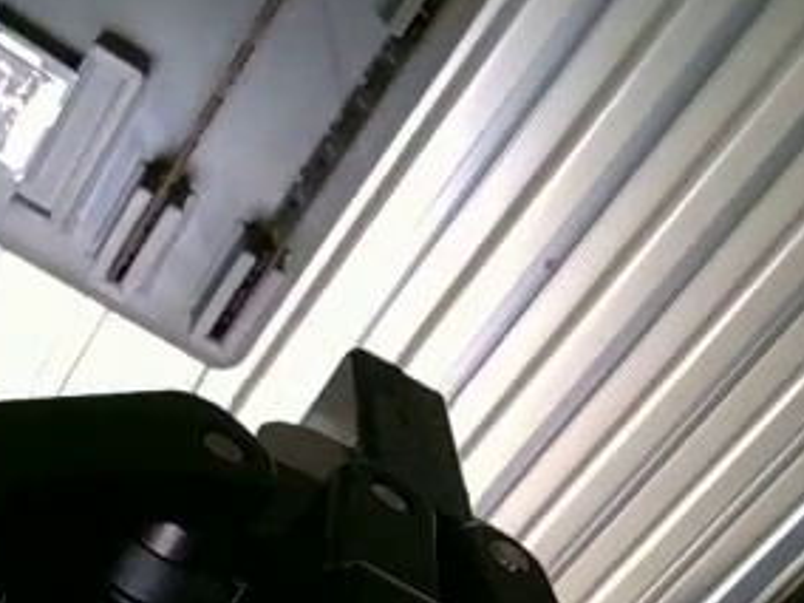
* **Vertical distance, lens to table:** 35.3 cm
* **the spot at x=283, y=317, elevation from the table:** 0.0 cm
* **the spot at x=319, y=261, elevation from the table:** 0.0 cm
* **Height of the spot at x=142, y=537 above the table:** 26.3 cm
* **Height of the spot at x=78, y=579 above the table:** 26.6 cm
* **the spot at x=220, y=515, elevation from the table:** 26.0 cm
